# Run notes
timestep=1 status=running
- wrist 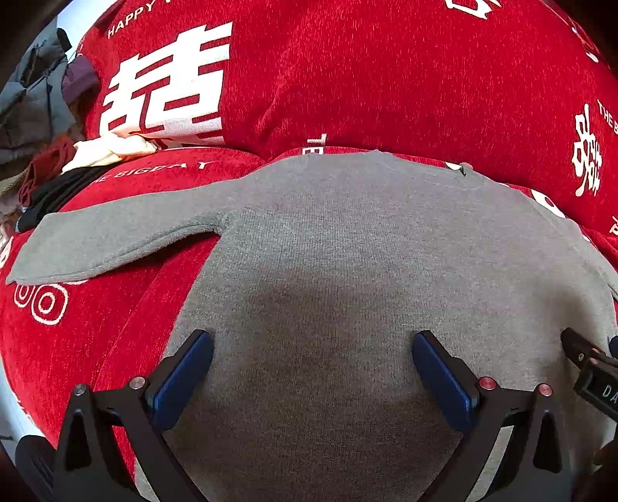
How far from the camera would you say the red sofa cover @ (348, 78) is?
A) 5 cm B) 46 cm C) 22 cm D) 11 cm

C)

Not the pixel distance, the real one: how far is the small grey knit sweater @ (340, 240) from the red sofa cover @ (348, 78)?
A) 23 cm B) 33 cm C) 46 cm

A)

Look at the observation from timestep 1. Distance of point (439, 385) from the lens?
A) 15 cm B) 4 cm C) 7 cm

C)

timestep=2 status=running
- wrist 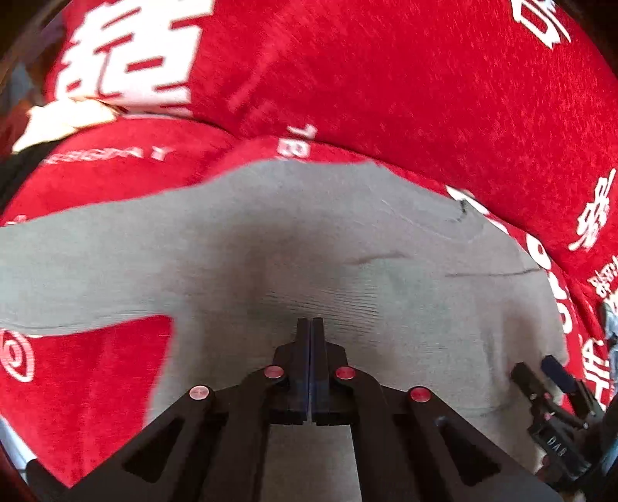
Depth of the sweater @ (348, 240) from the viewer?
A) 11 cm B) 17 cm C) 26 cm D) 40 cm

B)

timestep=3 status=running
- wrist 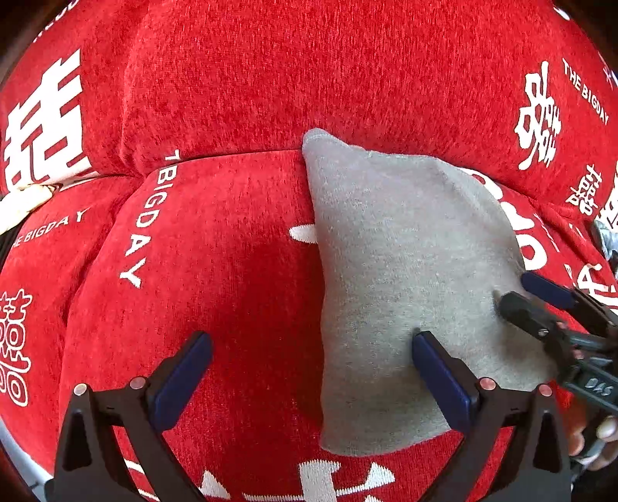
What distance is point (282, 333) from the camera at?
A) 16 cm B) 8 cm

A)

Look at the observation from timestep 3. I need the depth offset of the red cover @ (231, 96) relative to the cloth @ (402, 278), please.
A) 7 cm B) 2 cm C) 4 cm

A)

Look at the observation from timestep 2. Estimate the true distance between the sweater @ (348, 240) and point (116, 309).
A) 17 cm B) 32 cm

A)

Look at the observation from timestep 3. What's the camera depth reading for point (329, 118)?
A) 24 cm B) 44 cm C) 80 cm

A)

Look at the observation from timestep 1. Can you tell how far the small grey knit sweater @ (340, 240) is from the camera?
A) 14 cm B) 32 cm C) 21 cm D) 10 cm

A)

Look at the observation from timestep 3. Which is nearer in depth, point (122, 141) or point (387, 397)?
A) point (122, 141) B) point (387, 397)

B)

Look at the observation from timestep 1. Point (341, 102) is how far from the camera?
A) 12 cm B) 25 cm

B)

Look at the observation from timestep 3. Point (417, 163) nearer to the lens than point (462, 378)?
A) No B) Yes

A)

